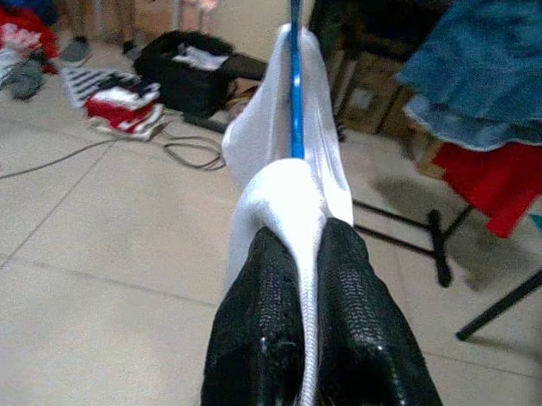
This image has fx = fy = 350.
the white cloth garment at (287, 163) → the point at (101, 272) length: 0.955m.
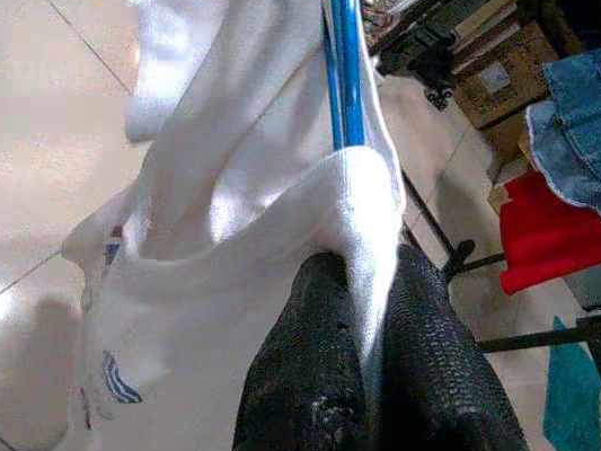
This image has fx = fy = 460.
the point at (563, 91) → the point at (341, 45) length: 1.073m.
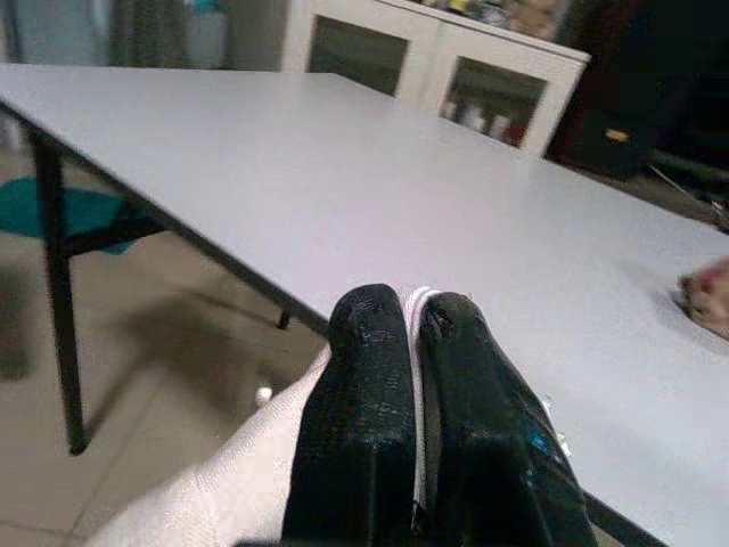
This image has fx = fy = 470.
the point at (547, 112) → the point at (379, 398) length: 1.356m.
